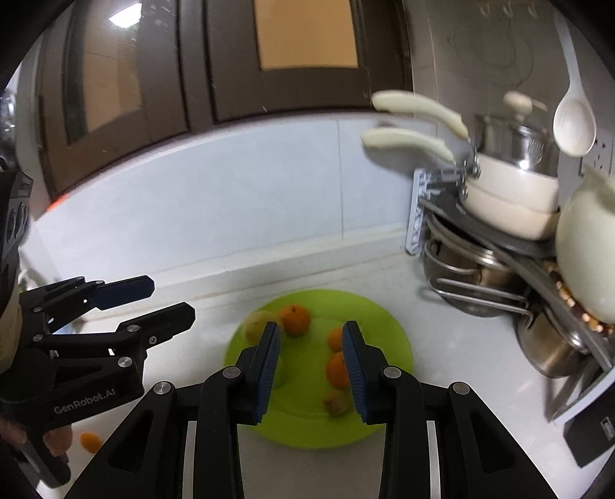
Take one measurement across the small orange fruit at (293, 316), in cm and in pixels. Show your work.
True span ≈ 4.0 cm
Edges: (289, 305), (301, 334)
Span in pixels = sqrt((301 - 289)^2 + (334 - 305)^2) = 31 px
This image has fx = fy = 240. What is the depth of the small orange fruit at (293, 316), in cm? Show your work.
Distance = focal length * true span / span in pixels = 240 * 4.0 / 31 = 31.0 cm
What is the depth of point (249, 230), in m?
0.355
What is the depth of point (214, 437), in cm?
4.8
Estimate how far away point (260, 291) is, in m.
0.385
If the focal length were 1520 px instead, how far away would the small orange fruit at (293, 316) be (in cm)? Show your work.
Distance = focal length * true span / span in pixels = 1520 * 4.0 / 31 = 196.1 cm
